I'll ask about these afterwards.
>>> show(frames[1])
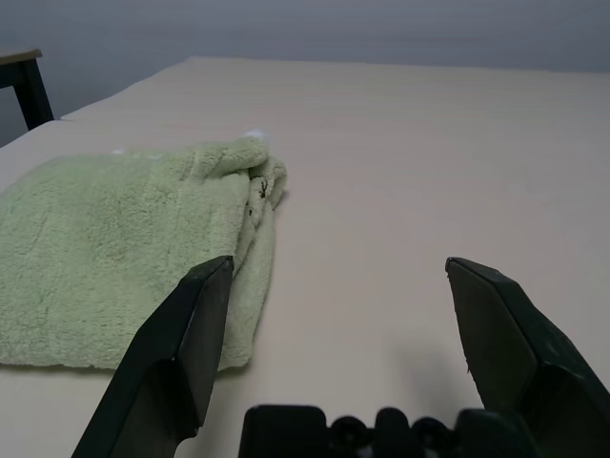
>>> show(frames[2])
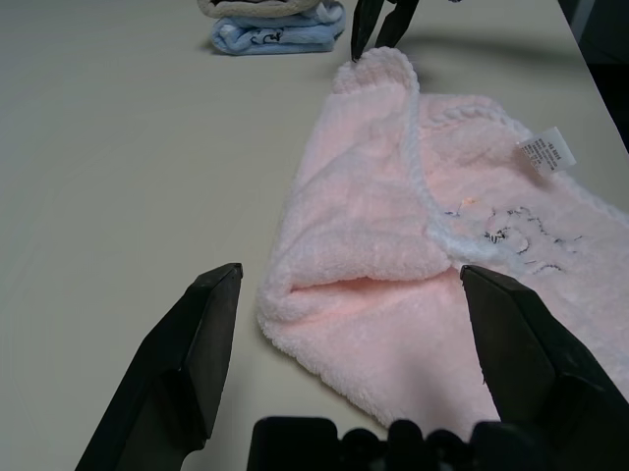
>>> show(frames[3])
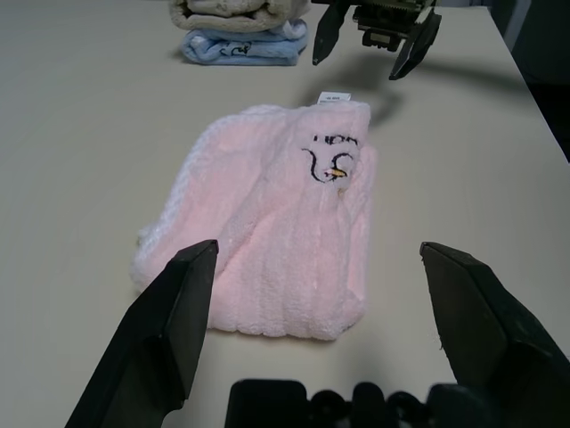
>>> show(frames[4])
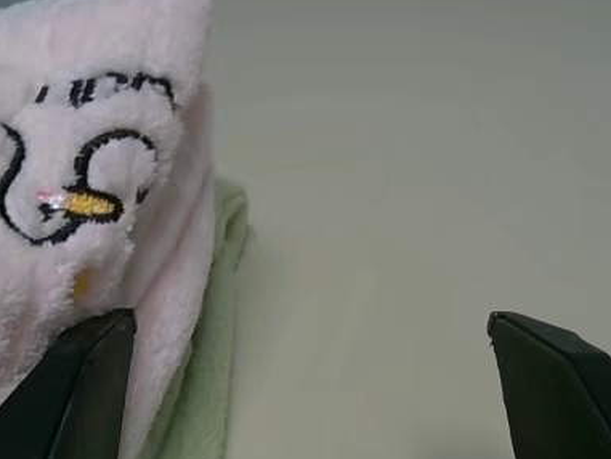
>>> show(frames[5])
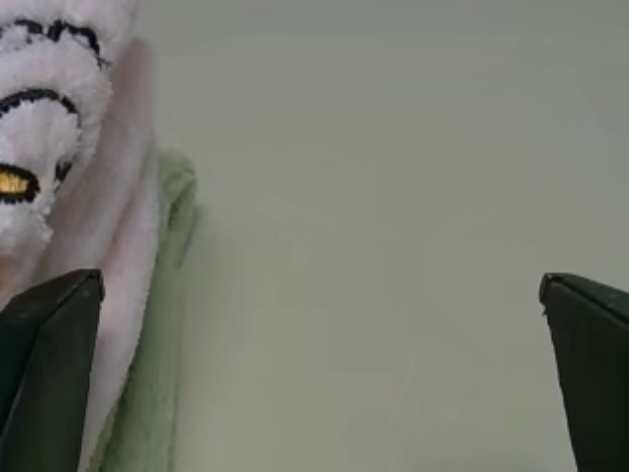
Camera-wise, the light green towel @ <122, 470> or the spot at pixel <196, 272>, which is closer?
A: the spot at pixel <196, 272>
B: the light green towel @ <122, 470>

B: the light green towel @ <122, 470>

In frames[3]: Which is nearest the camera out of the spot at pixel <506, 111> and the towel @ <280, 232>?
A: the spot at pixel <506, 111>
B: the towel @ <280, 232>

B: the towel @ <280, 232>

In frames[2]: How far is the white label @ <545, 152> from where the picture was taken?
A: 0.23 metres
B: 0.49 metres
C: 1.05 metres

A: 0.23 metres

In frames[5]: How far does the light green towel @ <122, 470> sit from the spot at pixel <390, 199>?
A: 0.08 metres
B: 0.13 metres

B: 0.13 metres

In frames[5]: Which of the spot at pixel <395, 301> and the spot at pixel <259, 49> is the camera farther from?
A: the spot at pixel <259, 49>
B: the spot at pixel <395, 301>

A: the spot at pixel <259, 49>

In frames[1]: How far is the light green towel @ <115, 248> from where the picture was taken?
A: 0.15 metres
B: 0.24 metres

A: 0.15 metres

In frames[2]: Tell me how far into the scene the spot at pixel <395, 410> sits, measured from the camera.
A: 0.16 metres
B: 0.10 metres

A: 0.16 metres

